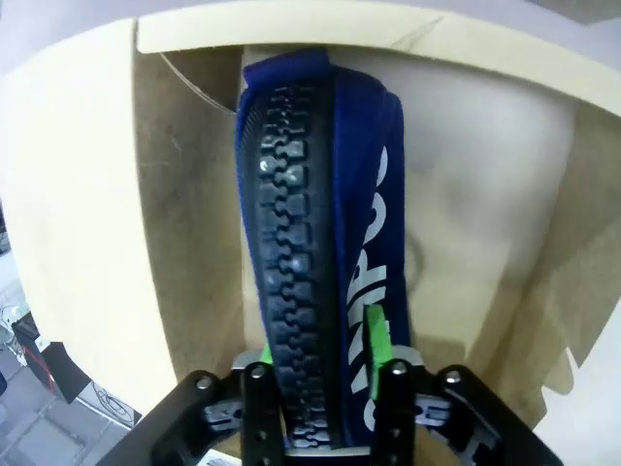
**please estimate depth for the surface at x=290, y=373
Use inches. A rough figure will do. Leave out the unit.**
4

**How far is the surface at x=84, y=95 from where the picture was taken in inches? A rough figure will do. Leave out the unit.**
5

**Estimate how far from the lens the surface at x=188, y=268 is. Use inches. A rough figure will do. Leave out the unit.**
7

